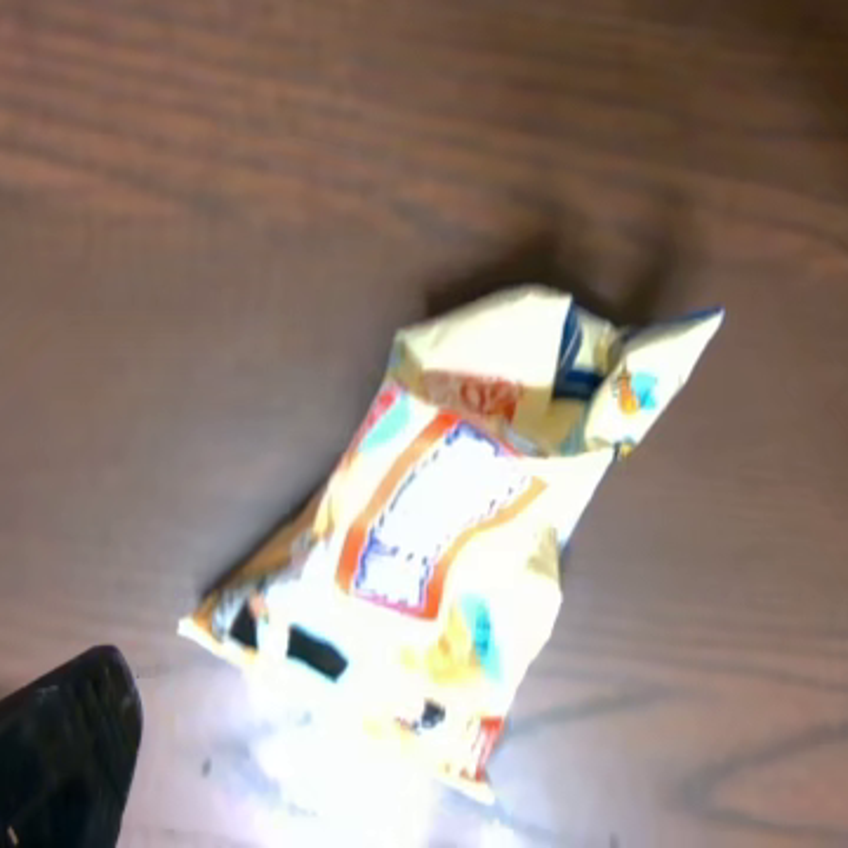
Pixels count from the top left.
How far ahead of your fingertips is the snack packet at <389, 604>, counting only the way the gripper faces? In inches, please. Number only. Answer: 5.1
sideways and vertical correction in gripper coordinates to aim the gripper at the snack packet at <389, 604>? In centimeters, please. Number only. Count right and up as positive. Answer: [-3.9, -8.6]
